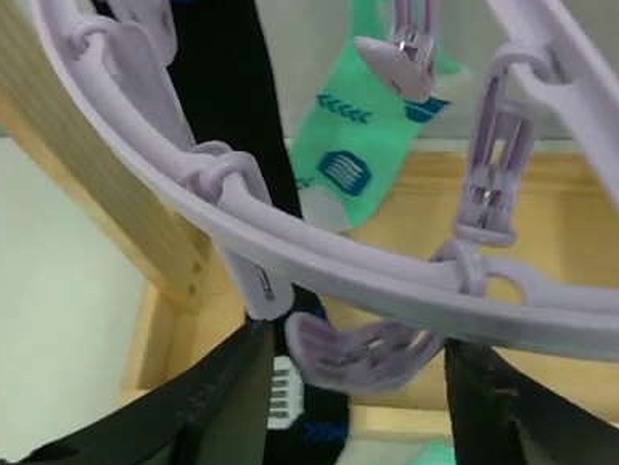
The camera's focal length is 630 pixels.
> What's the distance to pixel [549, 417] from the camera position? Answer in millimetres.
85mm
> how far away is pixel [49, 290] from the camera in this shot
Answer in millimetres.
596mm
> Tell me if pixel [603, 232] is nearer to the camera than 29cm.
No
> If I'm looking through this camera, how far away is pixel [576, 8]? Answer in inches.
19.4in
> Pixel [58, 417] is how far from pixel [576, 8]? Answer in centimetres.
54.2cm
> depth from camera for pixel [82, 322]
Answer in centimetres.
57.4cm
